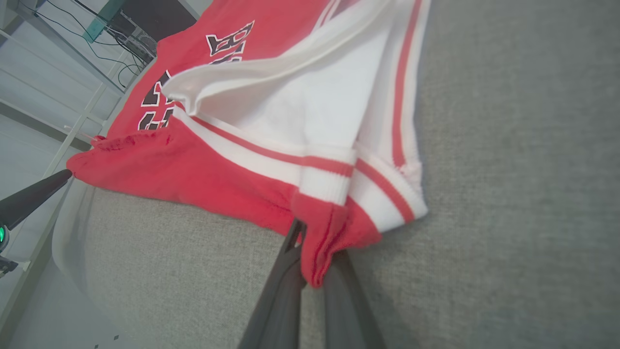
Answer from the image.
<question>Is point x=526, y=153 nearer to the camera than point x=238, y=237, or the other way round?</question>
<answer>I'd say point x=526, y=153.</answer>
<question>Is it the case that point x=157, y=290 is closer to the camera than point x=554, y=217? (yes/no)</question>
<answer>no</answer>
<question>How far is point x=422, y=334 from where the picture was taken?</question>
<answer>Looks like 0.071 m.</answer>
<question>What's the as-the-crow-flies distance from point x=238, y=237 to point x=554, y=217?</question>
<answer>Estimated: 0.126 m.</answer>
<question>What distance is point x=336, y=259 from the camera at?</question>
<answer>It's roughly 0.074 m from the lens.</answer>
